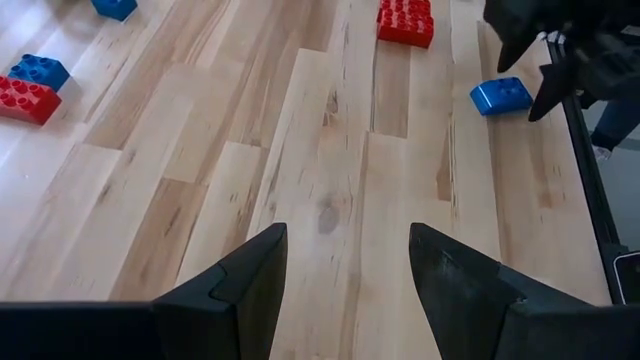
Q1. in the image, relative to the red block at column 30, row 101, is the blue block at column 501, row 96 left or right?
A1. right

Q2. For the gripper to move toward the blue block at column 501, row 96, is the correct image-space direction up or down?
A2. up

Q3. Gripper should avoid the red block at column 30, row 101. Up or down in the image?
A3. down

